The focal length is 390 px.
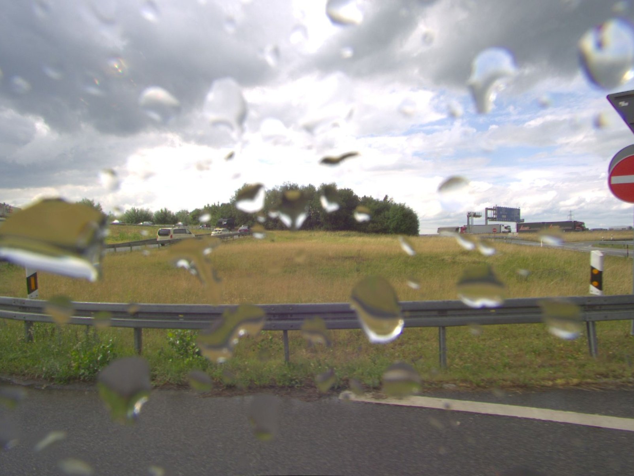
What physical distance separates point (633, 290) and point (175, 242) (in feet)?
116

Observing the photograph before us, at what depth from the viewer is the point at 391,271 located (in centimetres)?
2361

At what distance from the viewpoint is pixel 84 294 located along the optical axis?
39.2ft

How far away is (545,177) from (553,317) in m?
2.96

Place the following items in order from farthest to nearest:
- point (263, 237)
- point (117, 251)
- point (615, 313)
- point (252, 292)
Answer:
point (263, 237)
point (117, 251)
point (252, 292)
point (615, 313)

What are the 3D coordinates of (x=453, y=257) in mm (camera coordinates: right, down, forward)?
(9901, 1399, 28863)

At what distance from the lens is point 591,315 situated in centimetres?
505

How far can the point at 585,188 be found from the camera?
21.9ft

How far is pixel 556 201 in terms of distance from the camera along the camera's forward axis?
699 cm

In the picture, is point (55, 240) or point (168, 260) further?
point (55, 240)

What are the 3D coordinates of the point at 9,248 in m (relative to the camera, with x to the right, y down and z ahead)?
(-19.58, 0.65, 23.81)

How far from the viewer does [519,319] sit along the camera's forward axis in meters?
5.01

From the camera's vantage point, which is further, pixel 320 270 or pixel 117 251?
pixel 117 251

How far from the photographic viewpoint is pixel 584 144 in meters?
6.67

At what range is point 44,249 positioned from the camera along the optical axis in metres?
23.1

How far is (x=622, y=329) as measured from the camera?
6789mm

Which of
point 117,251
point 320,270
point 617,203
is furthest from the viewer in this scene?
point 117,251

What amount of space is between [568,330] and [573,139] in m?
3.15

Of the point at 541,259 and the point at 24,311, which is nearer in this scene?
the point at 24,311

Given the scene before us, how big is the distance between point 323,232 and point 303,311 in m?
68.7

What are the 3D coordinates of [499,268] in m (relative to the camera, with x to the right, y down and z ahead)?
(10.99, 1.81, 24.08)

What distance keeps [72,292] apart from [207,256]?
16140 mm

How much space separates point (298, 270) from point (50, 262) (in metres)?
14.5
